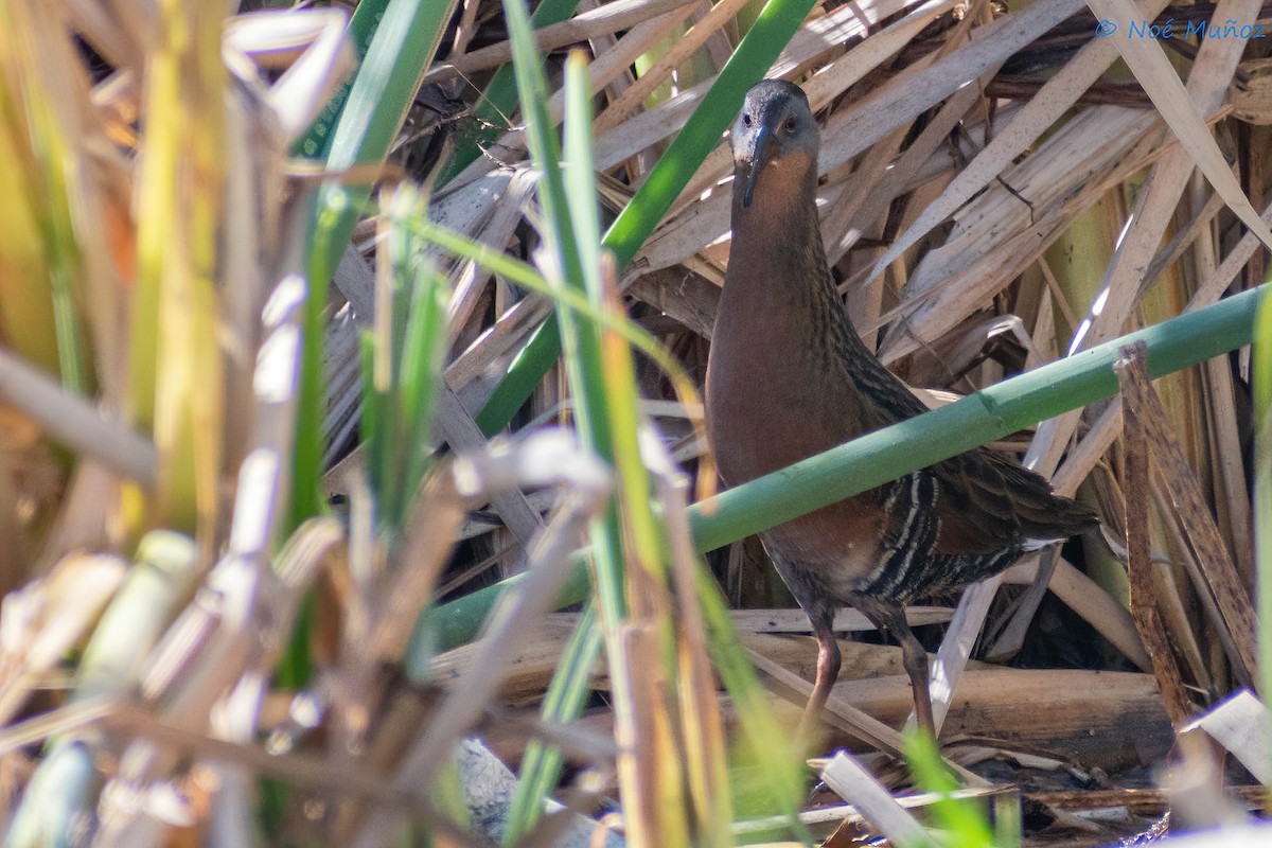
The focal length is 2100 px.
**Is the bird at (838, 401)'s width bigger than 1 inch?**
Yes

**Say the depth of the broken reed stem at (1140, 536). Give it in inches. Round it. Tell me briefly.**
22 inches or so.

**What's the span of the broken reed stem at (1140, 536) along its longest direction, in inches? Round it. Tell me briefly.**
4 inches or so.

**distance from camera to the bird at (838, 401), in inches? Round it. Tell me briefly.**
It's 27 inches away.

